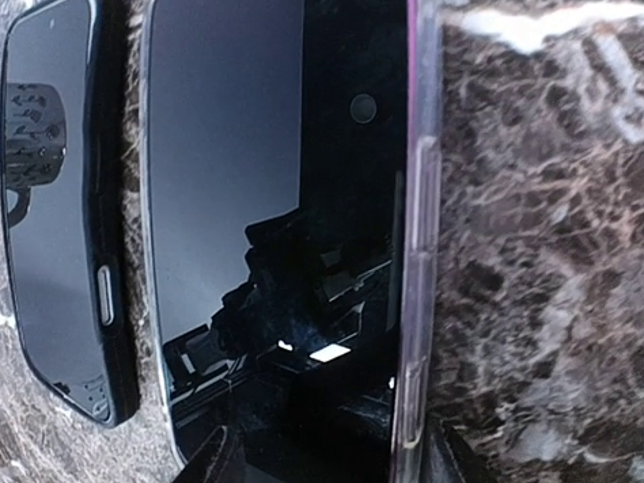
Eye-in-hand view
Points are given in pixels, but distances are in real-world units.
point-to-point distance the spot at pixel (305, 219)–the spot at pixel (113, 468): 6.2 in
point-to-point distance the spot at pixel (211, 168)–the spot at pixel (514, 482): 4.0 in
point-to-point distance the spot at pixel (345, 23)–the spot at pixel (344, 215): 1.5 in
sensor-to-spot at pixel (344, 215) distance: 3.7 in
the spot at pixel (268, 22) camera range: 3.7 in
